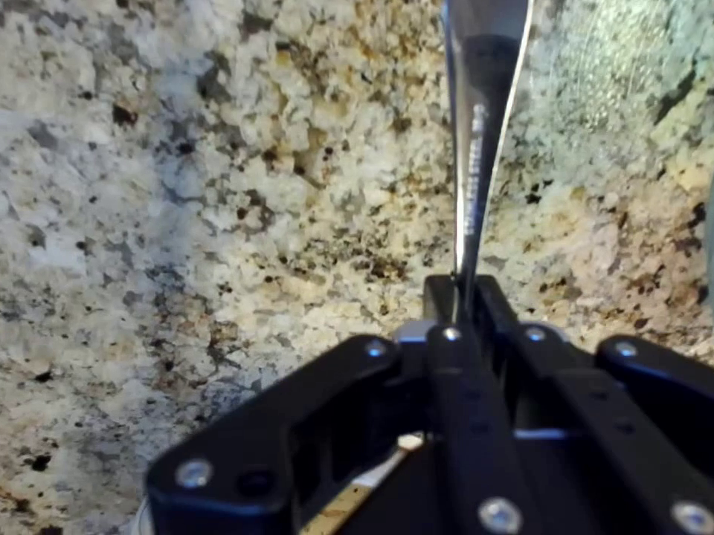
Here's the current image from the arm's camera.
The fork at 486,88 lies at roughly 0.144 m from the camera.
The camera depth at pixel 152,24 is 0.220 m.
The camera depth at pixel 221,321 is 0.304 m.
The real-world distance between pixel 703,153 and the fork at 486,88 is approximately 0.189 m.
Straight-line distance, pixel 221,321 to pixel 595,200: 0.210 m.
The camera sees pixel 8,362 at a depth of 0.308 m.
